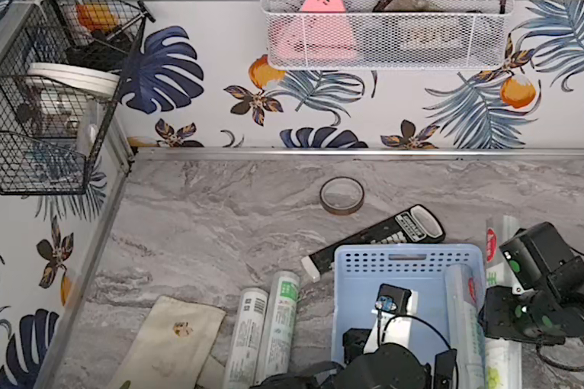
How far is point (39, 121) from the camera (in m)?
0.974
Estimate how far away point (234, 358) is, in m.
0.894
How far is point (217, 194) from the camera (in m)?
1.172
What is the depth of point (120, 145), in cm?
121.9
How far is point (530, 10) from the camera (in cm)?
102.1
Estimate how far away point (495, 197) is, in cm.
117.4
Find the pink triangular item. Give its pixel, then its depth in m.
(322, 32), 0.886 m
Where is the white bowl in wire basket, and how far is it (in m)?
(46, 83), 0.794 m
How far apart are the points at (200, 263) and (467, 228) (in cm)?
51.6
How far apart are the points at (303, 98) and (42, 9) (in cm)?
48.1
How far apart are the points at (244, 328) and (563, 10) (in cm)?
78.5
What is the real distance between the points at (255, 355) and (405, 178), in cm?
49.5
